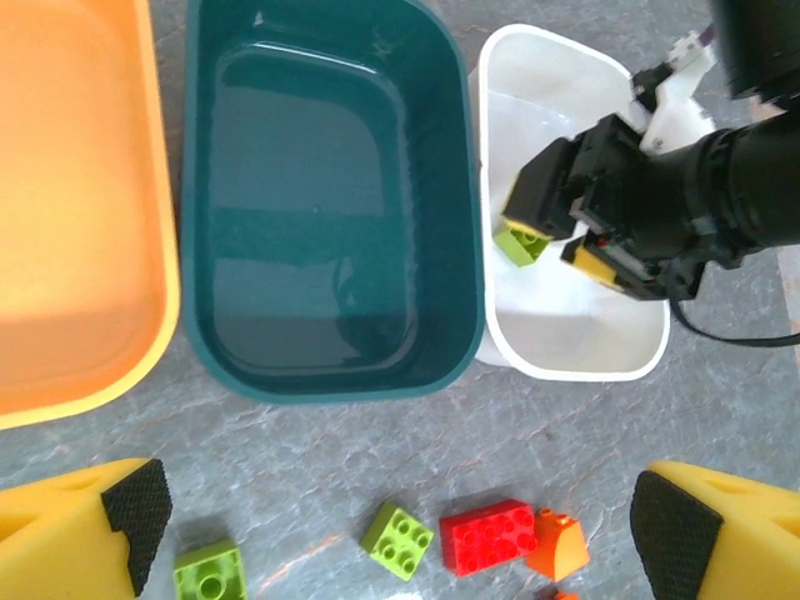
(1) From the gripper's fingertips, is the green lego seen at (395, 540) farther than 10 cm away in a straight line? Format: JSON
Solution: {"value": true}
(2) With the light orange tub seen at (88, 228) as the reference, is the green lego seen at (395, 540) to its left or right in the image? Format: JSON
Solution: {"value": "right"}
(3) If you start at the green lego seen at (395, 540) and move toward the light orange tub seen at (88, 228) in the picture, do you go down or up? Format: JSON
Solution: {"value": "up"}
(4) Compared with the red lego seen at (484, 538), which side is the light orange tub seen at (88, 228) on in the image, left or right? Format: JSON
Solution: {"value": "left"}
